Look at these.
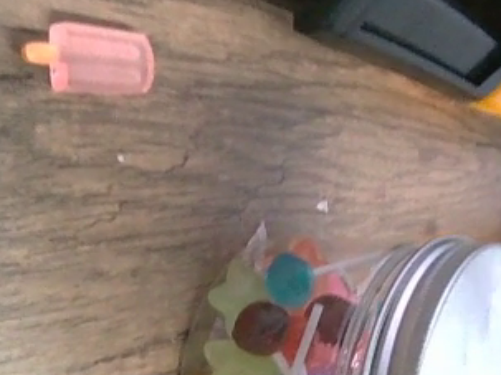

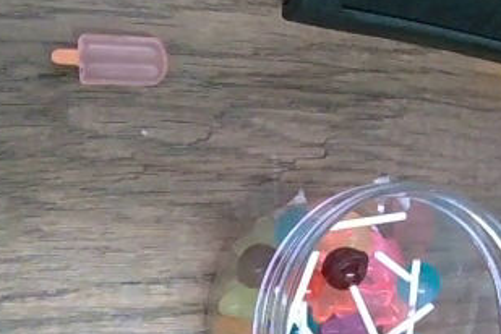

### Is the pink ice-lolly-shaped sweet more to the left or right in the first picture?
Left

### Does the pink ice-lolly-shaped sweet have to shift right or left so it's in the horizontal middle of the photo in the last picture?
Right

